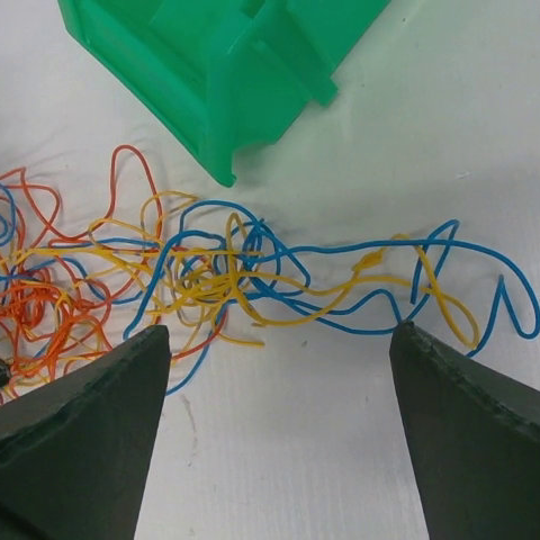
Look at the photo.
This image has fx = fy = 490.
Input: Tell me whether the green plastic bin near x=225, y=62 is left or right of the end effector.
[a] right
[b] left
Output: b
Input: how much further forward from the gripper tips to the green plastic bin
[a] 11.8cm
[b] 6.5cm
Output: b
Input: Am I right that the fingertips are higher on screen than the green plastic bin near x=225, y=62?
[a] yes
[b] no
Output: b
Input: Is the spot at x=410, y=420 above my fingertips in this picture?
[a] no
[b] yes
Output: a
